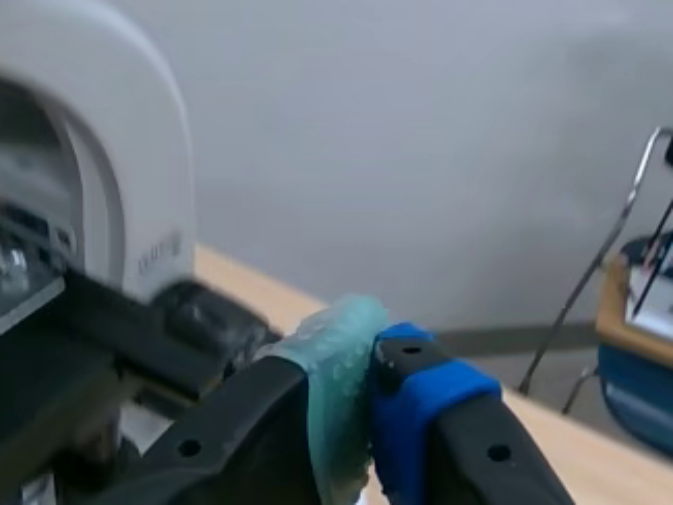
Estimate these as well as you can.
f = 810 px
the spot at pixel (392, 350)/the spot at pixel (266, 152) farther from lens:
the spot at pixel (266, 152)
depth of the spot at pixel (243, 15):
111.3 cm
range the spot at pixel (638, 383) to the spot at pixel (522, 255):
52.5 cm
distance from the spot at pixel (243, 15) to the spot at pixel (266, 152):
20.3 cm
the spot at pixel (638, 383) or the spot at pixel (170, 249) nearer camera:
the spot at pixel (170, 249)
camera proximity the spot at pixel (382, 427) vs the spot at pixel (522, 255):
the spot at pixel (382, 427)
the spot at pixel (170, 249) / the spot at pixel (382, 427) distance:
21.5 cm
